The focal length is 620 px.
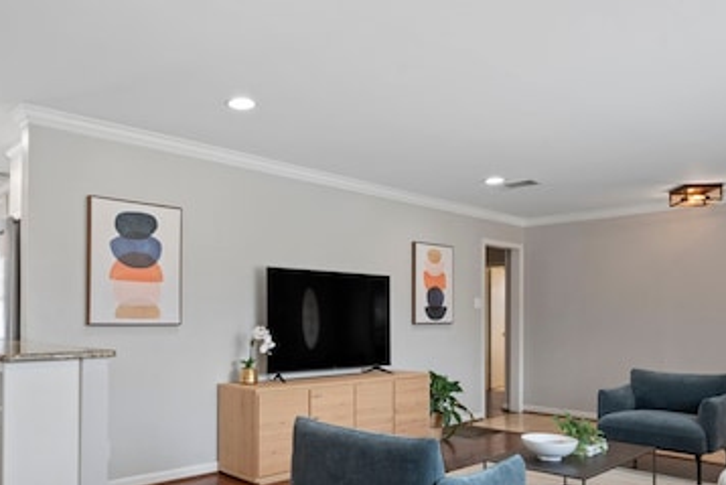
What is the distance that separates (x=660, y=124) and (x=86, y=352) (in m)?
3.75

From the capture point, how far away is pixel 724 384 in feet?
17.1

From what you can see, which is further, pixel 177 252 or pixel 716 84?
pixel 177 252

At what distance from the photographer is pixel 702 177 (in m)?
5.98

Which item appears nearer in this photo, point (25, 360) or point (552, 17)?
point (25, 360)

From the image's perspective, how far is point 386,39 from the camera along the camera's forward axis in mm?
2913

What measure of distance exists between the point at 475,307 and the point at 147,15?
550 cm

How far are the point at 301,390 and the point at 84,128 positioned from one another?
233 cm

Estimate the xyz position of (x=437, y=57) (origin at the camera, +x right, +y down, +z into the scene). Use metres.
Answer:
(0.33, -0.87, 3.14)

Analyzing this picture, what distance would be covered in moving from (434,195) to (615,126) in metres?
2.41

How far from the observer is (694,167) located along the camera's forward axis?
558 centimetres

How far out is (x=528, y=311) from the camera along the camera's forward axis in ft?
26.4

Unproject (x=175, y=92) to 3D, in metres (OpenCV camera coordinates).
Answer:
(-1.05, -0.82, 3.41)

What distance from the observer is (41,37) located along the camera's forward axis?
269 cm

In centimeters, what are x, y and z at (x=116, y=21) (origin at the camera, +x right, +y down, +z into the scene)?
(-104, -92, 259)

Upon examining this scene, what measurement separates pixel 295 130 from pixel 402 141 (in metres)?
0.81

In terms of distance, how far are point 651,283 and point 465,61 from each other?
492cm

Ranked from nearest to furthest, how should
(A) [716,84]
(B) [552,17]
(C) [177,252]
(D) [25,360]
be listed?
1. (D) [25,360]
2. (B) [552,17]
3. (A) [716,84]
4. (C) [177,252]

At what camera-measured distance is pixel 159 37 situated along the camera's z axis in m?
2.76

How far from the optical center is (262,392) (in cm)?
420

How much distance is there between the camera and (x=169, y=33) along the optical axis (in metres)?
2.73

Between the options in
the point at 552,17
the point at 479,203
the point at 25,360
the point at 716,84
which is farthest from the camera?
the point at 479,203

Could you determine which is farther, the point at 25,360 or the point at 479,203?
the point at 479,203
